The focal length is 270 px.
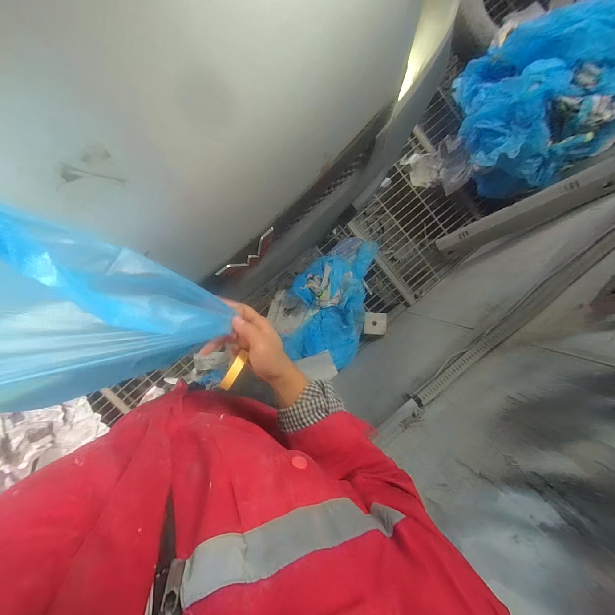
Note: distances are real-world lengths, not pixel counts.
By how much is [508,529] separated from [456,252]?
4.256 feet

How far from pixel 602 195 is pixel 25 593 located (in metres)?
1.624

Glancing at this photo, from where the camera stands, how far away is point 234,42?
0.399m

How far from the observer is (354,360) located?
136.5 cm

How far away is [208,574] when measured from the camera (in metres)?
0.169

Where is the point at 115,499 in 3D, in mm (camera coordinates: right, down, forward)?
(-134, 134, 186)

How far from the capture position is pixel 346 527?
8.74 inches

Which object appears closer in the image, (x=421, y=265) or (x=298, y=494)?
(x=298, y=494)

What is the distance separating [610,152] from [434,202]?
2.402 ft

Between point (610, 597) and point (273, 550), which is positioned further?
point (610, 597)

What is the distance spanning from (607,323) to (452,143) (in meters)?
1.078

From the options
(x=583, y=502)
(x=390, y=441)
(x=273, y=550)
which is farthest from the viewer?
(x=390, y=441)

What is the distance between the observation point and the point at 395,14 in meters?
0.416

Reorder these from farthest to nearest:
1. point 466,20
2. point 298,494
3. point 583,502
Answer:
point 466,20
point 583,502
point 298,494

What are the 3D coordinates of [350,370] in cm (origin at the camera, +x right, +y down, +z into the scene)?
(21.0, 30.2, 129.7)

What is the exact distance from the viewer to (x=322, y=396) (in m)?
0.416

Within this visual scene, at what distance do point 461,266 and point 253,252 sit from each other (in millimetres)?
1259

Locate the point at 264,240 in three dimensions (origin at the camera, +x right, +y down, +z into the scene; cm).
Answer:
(-9.2, -14.3, 57.1)

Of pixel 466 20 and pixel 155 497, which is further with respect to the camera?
pixel 466 20

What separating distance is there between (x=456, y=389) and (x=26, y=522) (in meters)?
0.892

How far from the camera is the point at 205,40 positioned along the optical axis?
0.384 metres

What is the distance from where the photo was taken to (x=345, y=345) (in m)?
1.369

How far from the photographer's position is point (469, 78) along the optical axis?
46.73 inches
